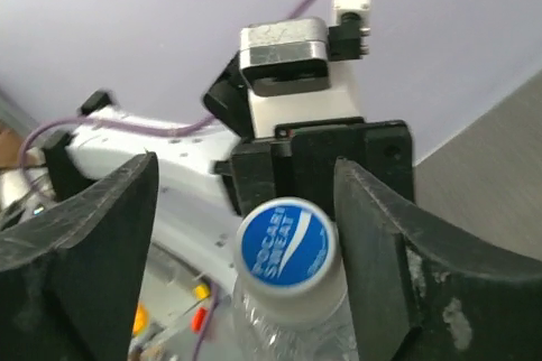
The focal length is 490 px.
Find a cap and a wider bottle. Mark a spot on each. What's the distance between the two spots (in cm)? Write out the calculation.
Cap: at (287, 264), depth ≈ 13.1 cm
Wider bottle: at (291, 306), depth ≈ 13.0 cm
Gap across the image ≈ 1.1 cm
Depth gap = 13.1 − 13.0 = 0.1 cm
Distance = √(gap across the image² + depth gap²) = √(1.1² + 0.1²) = 1.1 cm
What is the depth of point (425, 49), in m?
0.770
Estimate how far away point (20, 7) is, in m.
0.762
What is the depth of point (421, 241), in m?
0.081
